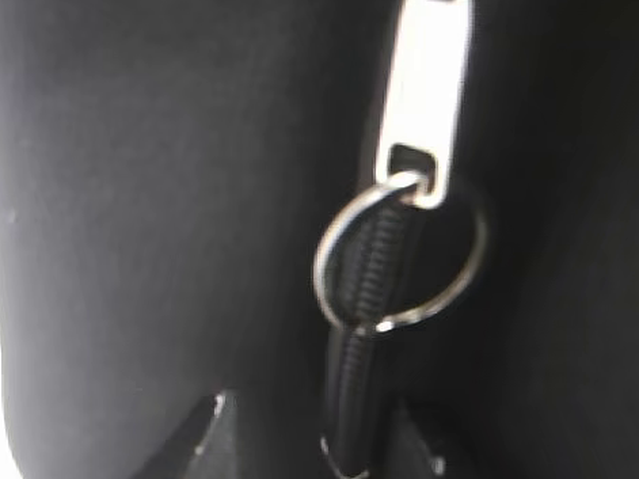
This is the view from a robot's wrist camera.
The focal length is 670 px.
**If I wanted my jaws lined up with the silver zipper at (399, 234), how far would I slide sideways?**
Maybe 1.3 centimetres to the right.

